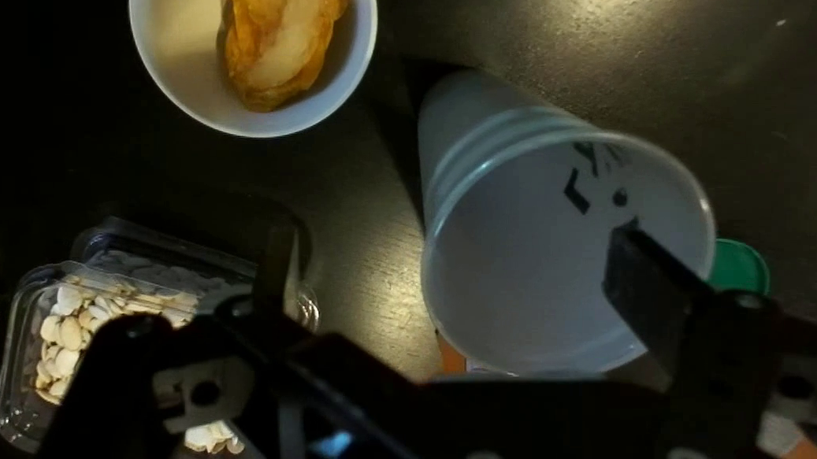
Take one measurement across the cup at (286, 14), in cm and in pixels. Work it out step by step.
Real size ≈ 11.4 cm
Edge pixels: (130, 14), (376, 14)
Apparent size = 376 - 130 = 246 px
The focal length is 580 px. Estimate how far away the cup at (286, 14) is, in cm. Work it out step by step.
Depth = focal length * real size / apparent size = 580 * 11.4 / 246 = 26.9 cm
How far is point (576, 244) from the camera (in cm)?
25.3
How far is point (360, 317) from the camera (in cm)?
41.4
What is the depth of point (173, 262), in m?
0.382
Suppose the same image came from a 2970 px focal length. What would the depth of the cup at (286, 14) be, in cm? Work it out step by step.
Depth = focal length * real size / apparent size = 2970 * 11.4 / 246 = 137.6 cm
